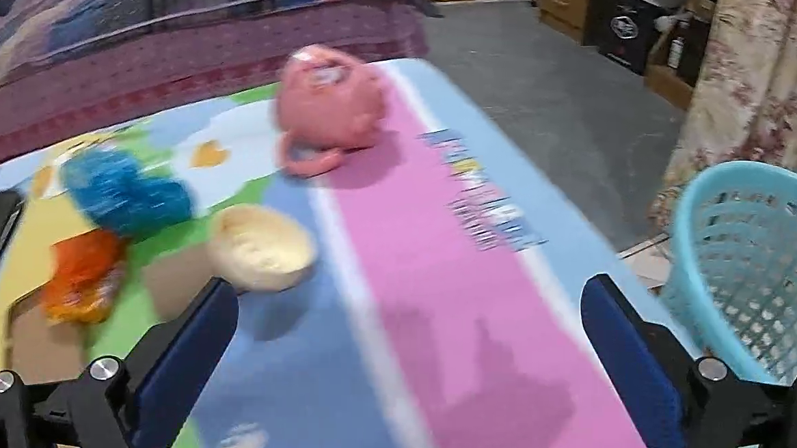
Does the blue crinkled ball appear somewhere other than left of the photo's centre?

no

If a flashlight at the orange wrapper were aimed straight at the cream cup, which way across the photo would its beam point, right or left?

right

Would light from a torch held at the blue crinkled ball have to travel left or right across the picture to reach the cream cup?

right

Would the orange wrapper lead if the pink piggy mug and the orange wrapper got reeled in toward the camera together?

yes

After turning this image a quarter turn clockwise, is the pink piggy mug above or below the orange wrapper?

below

